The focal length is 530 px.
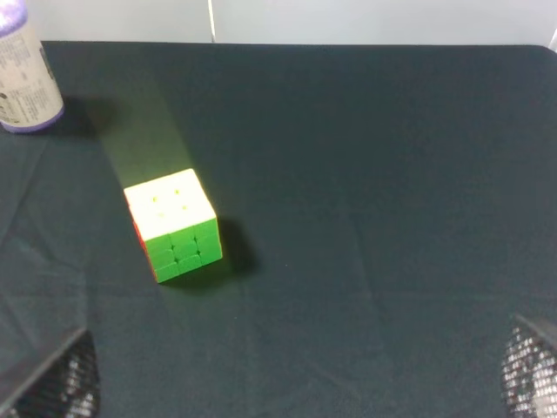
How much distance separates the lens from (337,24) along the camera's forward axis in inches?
24.88

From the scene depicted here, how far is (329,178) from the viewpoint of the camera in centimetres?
50.6

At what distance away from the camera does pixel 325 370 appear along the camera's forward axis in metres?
0.384

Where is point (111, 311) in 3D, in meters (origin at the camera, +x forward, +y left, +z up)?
(0.410, 0.130, -0.078)

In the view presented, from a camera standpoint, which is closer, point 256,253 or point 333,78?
point 256,253

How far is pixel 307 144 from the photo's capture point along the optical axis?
1.756ft

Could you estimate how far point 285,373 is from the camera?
38.2 cm

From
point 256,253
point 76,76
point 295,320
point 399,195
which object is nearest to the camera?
point 295,320

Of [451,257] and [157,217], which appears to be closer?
[157,217]

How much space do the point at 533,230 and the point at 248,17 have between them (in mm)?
386

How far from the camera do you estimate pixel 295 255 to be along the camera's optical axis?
0.448 m

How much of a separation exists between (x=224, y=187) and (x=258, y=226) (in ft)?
0.185

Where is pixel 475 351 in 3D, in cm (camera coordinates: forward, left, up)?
(39.6, -14.4, -10.4)

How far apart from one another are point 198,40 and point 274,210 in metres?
0.279

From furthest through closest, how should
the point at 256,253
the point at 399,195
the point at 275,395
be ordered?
the point at 399,195 > the point at 256,253 > the point at 275,395

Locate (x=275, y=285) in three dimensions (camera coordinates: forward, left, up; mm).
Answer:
(429, 4, -61)

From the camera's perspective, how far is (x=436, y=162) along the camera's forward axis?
0.523 meters

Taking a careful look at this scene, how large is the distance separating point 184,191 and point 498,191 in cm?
29.1

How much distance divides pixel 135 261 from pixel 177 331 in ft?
0.247

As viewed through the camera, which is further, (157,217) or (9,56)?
(9,56)

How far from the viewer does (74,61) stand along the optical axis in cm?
61.4

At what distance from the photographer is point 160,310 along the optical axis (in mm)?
412

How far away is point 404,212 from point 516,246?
0.097 meters
